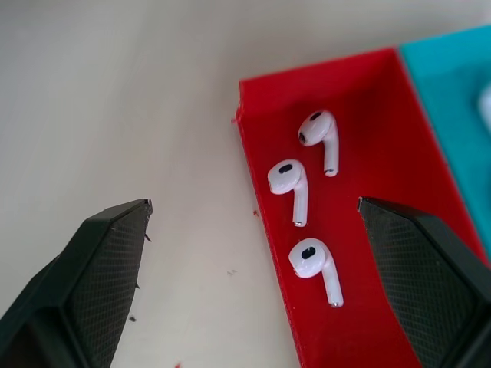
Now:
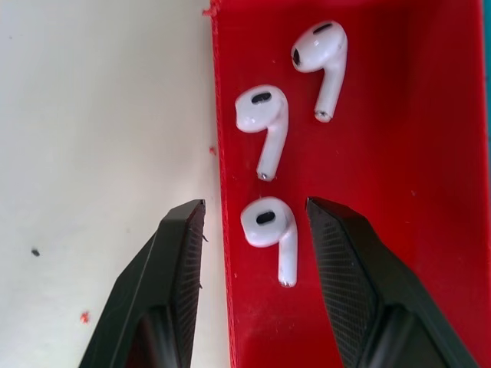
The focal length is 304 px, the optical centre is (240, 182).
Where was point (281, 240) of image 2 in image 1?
[323, 269]
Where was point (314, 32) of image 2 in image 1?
[310, 119]
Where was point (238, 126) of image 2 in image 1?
[272, 192]
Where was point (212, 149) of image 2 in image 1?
[255, 212]
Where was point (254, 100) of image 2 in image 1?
[280, 171]
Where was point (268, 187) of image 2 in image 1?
[304, 232]
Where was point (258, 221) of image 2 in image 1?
[303, 257]
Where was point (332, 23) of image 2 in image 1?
[322, 111]
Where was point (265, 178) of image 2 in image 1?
[300, 224]
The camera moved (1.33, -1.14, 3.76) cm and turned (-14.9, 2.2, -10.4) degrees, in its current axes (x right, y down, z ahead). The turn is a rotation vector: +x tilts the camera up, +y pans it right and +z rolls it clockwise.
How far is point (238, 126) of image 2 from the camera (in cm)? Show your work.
Match in image 1: (272, 192)
Lens distortion: small
Without the rotation = (272, 192) rotated by (14.9, -2.2, 10.4) degrees = (266, 117)
Disparity in x = 266 - 238 = 28 px
Pixels from centre = 266 - 240 = 26 px
Depth = (focal length * move right - pixels from centre * move ahead) / disparity = (304 * 1.33 - 26 * 3.76) / 28 = (404.32 - 97.76) / 28 = 306.56 / 28 = 10.9 cm
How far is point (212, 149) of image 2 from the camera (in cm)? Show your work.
Match in image 1: (255, 212)
Lens distortion: small
Without the rotation = (255, 212) rotated by (14.9, -2.2, 10.4) degrees = (245, 134)
Disparity in x = 245 - 212 = 33 px
Pixels from centre = 245 - 240 = 5 px
Depth = (focal length * move right - pixels from centre * move ahead) / disparity = (304 * 1.33 - 5 * 3.76) / 33 = (404.32 - 18.8) / 33 = 385.52 / 33 = 11.7 cm
